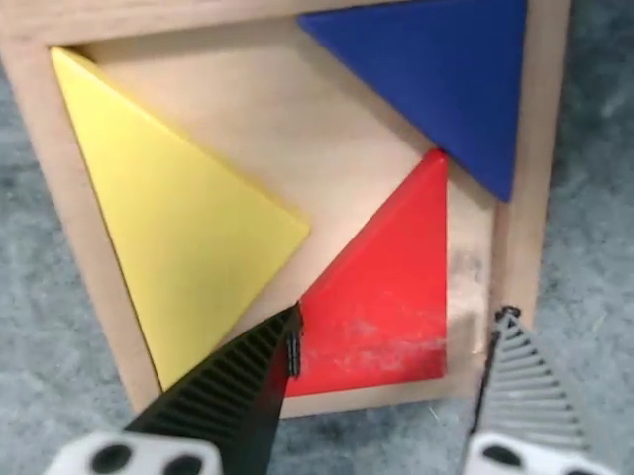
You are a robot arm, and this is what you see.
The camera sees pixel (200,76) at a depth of 0.10 m.
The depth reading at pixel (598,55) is 0.11 m.
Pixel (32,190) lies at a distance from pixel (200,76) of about 0.05 m.
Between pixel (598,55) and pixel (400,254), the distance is 0.07 m.
